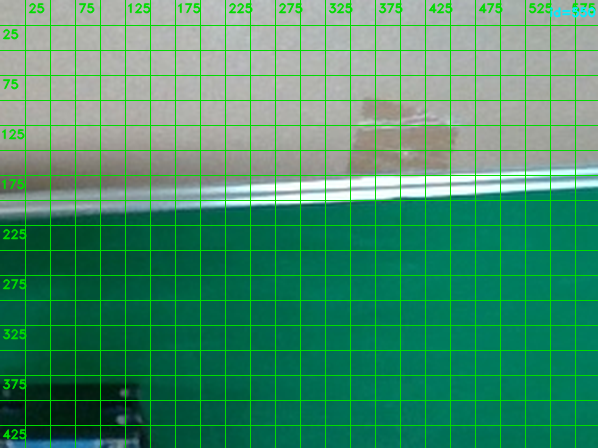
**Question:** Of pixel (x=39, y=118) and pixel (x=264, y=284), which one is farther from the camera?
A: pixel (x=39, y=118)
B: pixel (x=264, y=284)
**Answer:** A

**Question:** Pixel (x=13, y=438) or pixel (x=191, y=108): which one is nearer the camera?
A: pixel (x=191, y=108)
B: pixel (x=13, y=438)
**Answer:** B

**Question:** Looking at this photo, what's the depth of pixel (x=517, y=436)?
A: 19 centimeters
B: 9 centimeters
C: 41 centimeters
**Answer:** A

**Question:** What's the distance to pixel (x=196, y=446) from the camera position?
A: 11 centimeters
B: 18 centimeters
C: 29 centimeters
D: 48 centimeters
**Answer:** B

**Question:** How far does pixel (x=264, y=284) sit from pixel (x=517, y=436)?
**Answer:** 7 centimeters

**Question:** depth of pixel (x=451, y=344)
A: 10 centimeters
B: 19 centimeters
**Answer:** B

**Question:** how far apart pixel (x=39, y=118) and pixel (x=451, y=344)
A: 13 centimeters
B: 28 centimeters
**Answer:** A

